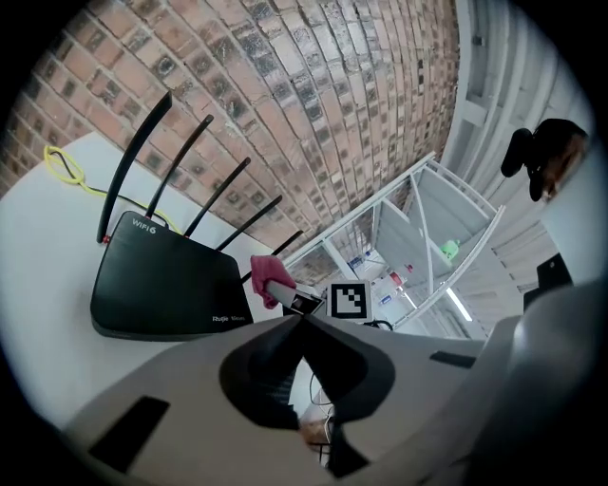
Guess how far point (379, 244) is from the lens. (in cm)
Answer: approximately 133.2 centimeters
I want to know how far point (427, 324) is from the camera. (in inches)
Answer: approximately 137.2 inches
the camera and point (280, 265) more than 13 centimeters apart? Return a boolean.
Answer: true
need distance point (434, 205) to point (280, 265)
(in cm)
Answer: approximately 126.4 centimeters
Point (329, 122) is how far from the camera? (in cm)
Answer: approximately 39.5 centimeters
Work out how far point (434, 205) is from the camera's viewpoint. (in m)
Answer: approximately 0.876 meters
